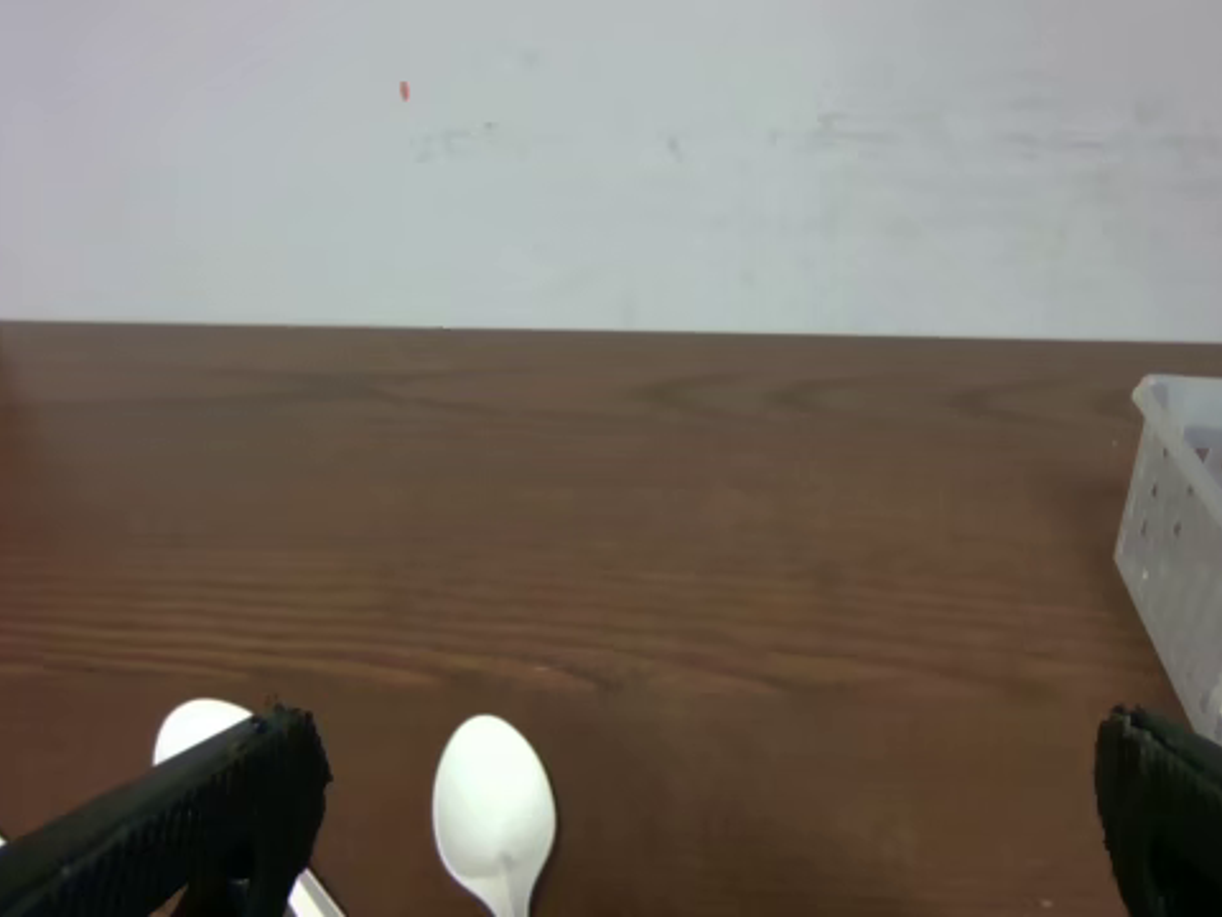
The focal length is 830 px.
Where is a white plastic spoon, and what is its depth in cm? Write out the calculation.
Pixel: (495, 798)
Edge pixels: (434, 816), (556, 816)
Size in the image = 556 - 434 = 122 px
Real size ~ 4.0 cm
Depth = focal length * real size / size in the image = 830 * 4.0 / 122 = 27.2 cm
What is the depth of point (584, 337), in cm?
60.9
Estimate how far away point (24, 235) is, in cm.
59.2
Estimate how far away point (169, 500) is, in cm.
42.4
